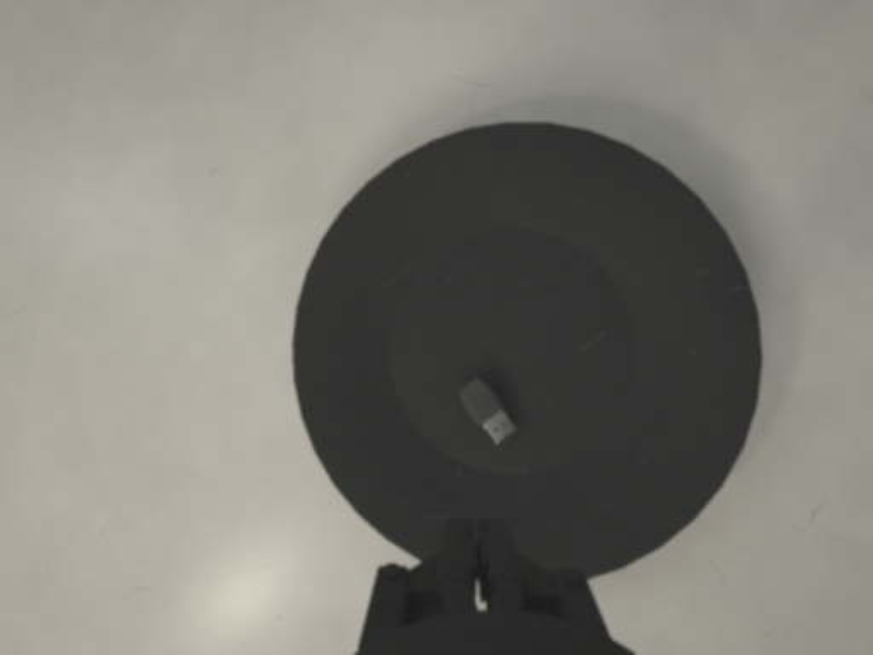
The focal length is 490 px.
<question>Which one's closer to my fingers, the plate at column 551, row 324 or the plug?</question>
<answer>the plug</answer>
<question>Move the end effector until it points at the surface at column 256, row 582 — how far in each direction, sideways and vertical?</question>
<answer>11.8 cm to the left, 12.4 cm down</answer>
<question>In the image, to point at the surface at column 555, row 179, up or down for the end effector?</question>
<answer>up</answer>
<question>Looking at the gripper, is the surface at column 555, row 179 off to its left or its right?</question>
<answer>right</answer>
<question>Before grasping the surface at column 89, row 370, does the gripper need to go left?</question>
<answer>yes</answer>
<question>Distance from the jaw tips to the surface at column 89, row 370 along the approach axis?</question>
<answer>16.7 cm</answer>
